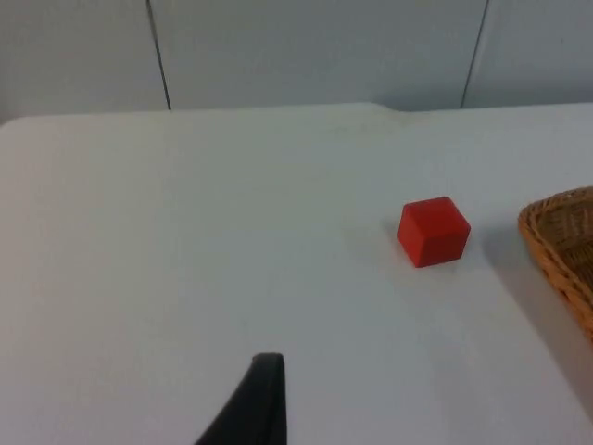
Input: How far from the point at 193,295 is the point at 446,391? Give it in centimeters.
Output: 24.2
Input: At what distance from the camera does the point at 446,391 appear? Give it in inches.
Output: 18.6
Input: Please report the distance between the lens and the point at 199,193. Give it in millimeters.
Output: 638
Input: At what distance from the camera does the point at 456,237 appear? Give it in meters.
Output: 0.541
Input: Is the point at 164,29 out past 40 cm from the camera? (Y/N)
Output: Y
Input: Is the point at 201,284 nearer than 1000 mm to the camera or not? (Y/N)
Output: Y
